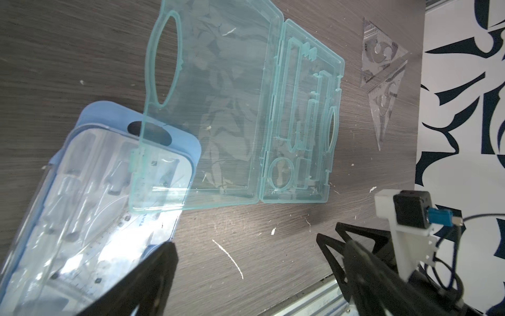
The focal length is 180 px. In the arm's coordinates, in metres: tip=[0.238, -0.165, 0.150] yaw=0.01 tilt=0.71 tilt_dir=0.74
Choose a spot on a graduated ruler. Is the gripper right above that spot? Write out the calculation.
Graduated ruler: pixel (120, 227)
Where the gripper would land: (193, 197)
Error right in the picture ≈ -0.069 m
Error up in the picture ≈ -0.014 m
Picture right, in the arm's axes = (cos(yaw), sin(yaw)) = (cos(0.01), sin(0.01)) = (1.000, 0.010)
Picture up, in the arm's axes = (-sin(yaw), cos(yaw)) = (-0.010, 1.000)
Move = error right × picture right + error up × picture up = -0.069 × (1.000, 0.010) + (-0.014) × (-0.010, 1.000) = (-0.069, -0.015) m
Goal = tip + move = (0.238, -0.165) + (-0.069, -0.015) = (0.169, -0.180) m
Length of the move = √((-0.069)² + (-0.015)²) = 0.071 m
Lined up (within 0.02 m)? 0.071 ≥ 0.02, so no
